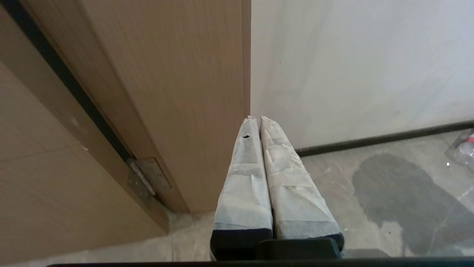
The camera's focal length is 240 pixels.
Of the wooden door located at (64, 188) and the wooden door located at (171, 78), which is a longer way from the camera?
the wooden door located at (64, 188)
